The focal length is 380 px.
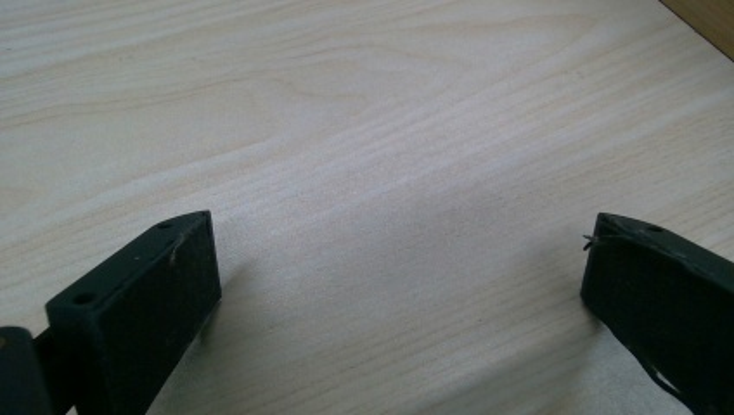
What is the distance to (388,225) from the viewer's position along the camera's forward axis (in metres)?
0.108

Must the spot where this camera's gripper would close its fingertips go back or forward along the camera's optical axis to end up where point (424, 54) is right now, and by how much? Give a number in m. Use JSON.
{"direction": "forward", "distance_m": 0.023}

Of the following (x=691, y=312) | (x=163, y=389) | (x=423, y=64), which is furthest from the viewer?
(x=423, y=64)

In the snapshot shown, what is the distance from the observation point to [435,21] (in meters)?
0.145

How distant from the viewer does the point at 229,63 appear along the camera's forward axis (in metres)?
0.136

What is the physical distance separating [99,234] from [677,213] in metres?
0.168

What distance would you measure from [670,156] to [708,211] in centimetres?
2.0

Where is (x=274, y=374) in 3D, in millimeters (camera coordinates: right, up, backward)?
(-23, -41, -91)

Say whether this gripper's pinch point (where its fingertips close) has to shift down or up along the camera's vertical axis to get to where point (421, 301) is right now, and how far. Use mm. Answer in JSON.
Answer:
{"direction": "down", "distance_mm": 17}

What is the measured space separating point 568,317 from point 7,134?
18.0 cm

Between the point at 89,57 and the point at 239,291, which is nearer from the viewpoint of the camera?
the point at 239,291

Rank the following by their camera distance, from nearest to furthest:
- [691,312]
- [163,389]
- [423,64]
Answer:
1. [691,312]
2. [163,389]
3. [423,64]

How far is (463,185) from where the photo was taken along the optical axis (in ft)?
0.372

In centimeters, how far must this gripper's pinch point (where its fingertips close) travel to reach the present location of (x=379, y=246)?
1.1

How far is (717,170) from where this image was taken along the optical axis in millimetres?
116

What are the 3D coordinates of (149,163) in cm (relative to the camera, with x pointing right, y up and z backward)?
(-6.8, 1.4, -11.8)

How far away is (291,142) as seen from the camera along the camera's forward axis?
12.1 cm

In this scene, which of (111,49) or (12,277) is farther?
(111,49)

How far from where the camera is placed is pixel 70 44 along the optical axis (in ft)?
0.460

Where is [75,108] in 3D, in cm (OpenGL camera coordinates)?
(-10.0, 3.4, -12.7)

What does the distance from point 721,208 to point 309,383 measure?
0.418 feet

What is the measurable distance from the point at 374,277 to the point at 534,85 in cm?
8.8

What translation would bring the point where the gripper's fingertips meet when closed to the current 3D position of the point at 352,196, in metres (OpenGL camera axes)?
(-0.014, 0.011, 0.001)

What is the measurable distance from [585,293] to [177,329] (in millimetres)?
96

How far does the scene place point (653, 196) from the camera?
11.2 cm

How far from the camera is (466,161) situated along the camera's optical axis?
0.117 meters

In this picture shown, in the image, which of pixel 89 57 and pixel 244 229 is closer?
pixel 244 229
